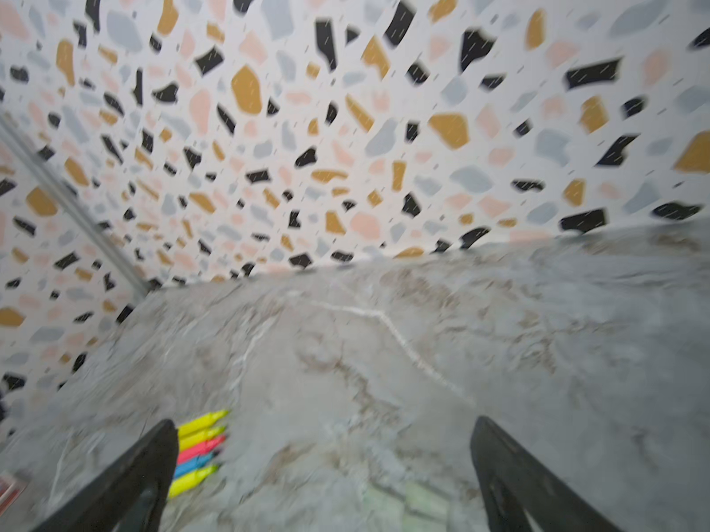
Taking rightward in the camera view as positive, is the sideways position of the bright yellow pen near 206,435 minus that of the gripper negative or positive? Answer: negative
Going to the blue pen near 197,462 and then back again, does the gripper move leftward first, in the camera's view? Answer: yes
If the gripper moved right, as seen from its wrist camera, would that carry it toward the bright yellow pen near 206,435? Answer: no
